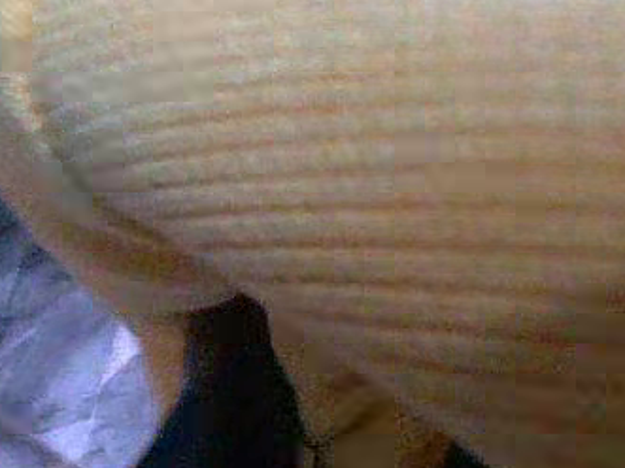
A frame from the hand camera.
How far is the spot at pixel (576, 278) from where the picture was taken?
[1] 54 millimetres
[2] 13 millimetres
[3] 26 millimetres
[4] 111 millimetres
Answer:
[1] 54 millimetres
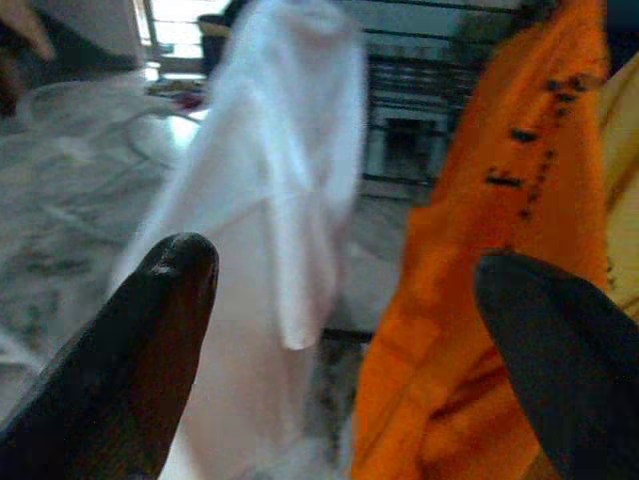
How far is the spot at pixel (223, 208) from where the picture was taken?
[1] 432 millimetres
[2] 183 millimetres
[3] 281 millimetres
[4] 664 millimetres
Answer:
[3] 281 millimetres
